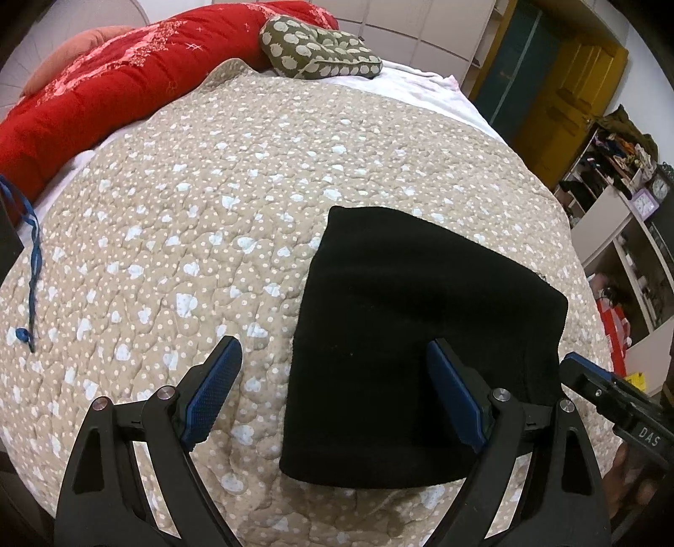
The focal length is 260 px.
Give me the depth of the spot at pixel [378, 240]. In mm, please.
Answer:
Its depth is about 147mm.
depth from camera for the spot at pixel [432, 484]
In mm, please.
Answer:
86mm.
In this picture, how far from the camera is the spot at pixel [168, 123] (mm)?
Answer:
Close to 281mm.
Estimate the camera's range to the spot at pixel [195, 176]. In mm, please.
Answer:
I'd say 219mm.
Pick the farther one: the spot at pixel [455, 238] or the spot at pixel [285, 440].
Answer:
the spot at pixel [455, 238]
